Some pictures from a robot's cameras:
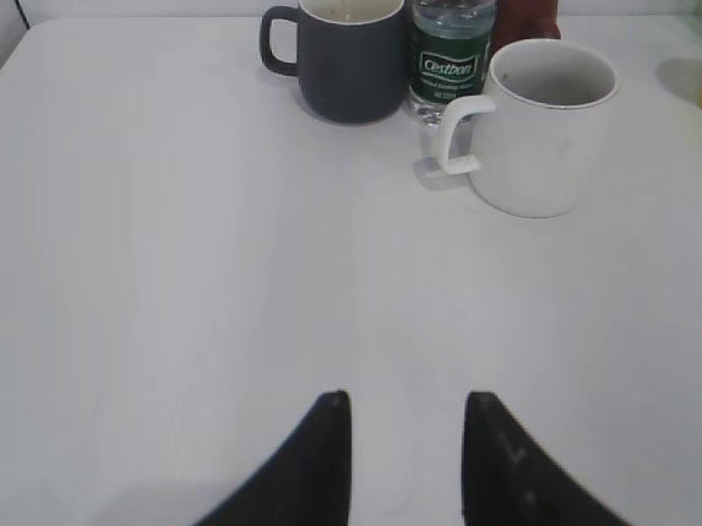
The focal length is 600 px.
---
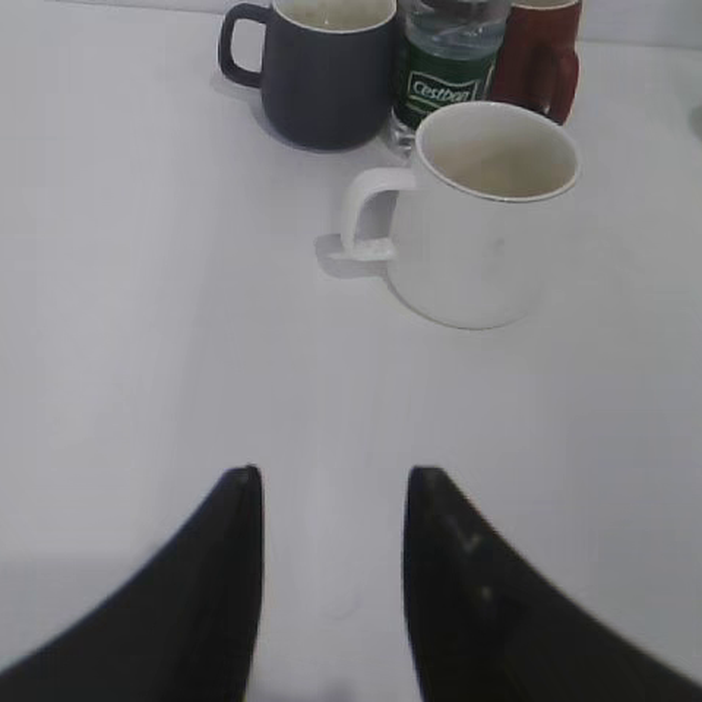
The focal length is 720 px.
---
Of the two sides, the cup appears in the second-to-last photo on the right.
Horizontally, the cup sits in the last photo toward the right.
